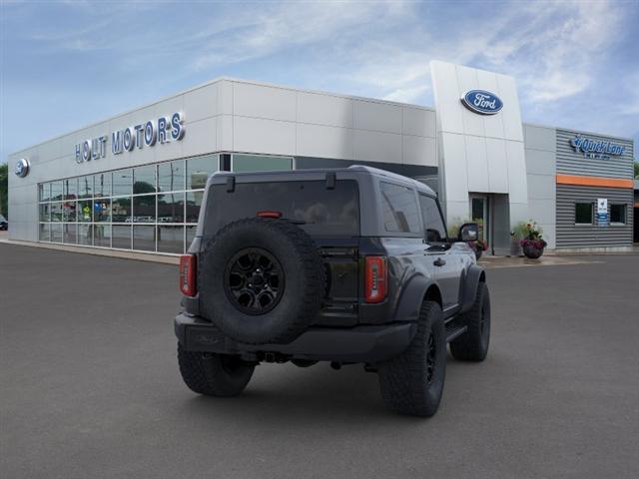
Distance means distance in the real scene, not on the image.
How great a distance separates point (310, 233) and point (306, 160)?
1705cm

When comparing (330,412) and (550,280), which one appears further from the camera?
(550,280)

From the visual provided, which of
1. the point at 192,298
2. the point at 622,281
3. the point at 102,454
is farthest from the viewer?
the point at 622,281

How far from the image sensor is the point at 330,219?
4.68 meters

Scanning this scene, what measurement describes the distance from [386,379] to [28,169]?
3879cm

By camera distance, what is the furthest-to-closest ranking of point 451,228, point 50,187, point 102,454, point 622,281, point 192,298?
point 50,187
point 451,228
point 622,281
point 192,298
point 102,454

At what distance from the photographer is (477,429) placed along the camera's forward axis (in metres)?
4.51

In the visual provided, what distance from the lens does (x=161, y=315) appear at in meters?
9.78

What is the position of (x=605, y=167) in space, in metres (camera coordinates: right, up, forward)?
(13.97, 3.53, 31.53)

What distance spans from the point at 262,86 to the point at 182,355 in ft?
54.0

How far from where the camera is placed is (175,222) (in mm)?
22891

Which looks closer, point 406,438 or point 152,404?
point 406,438

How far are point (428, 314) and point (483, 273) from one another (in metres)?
2.41

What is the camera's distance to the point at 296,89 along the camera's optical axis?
21141 millimetres

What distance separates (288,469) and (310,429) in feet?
2.55

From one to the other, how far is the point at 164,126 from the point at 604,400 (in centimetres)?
2040

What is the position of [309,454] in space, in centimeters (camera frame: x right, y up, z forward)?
(-7, -134, 402)

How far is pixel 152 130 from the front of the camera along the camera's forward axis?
23.9 metres

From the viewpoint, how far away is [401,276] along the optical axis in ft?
15.1

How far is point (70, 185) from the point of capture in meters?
33.0

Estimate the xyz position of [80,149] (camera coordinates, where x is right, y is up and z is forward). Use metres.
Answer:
(-11.51, 4.35, 31.09)

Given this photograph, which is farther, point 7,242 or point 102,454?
point 7,242

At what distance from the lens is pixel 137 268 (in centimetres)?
1895
